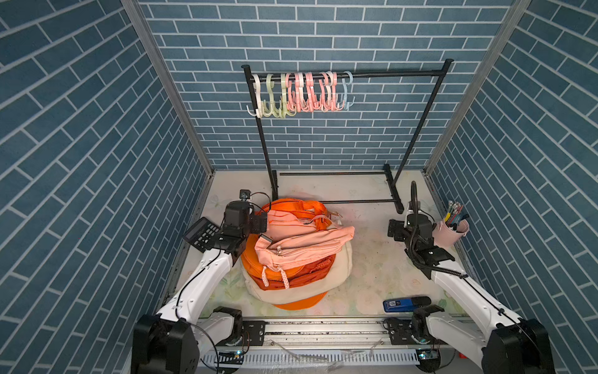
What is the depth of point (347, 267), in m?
0.776
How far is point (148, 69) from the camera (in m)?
0.809
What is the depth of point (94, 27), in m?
0.599
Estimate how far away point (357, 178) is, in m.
1.217
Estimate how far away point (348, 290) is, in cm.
84.7
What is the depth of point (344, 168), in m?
1.274
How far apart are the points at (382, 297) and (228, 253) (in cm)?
58.7
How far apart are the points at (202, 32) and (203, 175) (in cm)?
67.2
